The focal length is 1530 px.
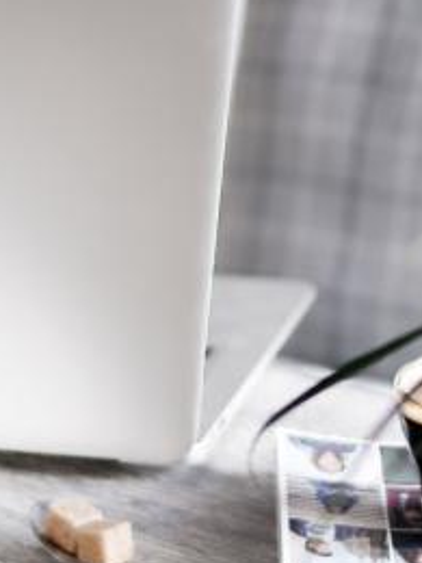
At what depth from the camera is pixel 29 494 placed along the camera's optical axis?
1031 millimetres

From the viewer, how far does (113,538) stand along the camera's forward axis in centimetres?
93

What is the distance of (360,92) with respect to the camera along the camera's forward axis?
63.5 inches

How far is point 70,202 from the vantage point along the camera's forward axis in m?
0.98

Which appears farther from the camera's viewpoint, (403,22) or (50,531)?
(403,22)

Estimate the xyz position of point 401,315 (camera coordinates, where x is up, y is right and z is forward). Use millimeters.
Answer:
(-35, 200, 1607)

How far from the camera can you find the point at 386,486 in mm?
979

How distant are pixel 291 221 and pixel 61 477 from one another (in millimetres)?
649

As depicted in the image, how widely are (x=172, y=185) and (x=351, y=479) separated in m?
0.22

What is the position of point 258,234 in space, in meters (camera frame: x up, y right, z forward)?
(0.05, 0.05, 1.66)

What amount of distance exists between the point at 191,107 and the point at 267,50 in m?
0.72

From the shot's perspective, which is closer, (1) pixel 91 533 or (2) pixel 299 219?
(1) pixel 91 533

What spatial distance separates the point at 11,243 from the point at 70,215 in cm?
4

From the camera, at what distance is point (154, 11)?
3.13 feet

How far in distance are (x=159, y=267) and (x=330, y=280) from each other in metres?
0.67

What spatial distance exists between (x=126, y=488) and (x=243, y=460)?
92 millimetres

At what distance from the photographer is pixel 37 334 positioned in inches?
39.5

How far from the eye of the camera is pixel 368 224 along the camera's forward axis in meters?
1.61

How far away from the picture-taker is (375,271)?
5.28 ft

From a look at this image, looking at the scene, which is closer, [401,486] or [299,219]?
[401,486]

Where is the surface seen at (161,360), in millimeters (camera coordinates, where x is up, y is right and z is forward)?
(-51, -32, 996)
